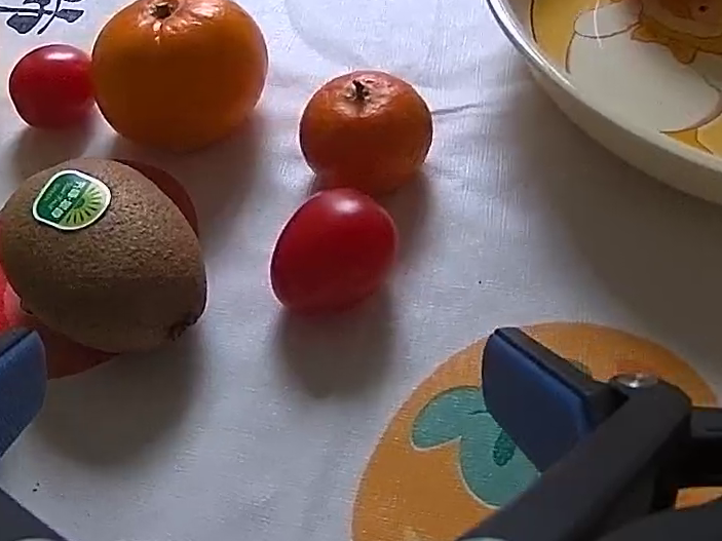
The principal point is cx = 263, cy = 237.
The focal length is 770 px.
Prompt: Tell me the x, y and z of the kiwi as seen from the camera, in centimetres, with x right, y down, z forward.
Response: (-3.4, 3.1, 18.7)

